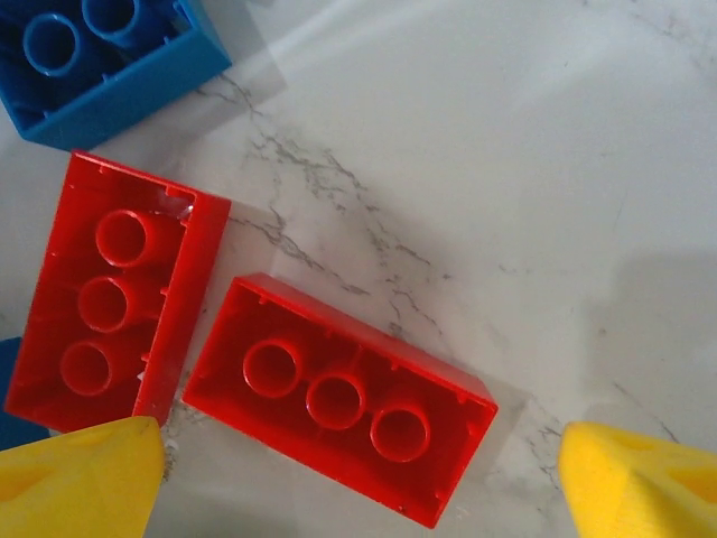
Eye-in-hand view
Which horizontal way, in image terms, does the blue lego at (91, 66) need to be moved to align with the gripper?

right

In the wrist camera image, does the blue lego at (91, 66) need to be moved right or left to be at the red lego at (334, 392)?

right

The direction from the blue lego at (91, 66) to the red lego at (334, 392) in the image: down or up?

down

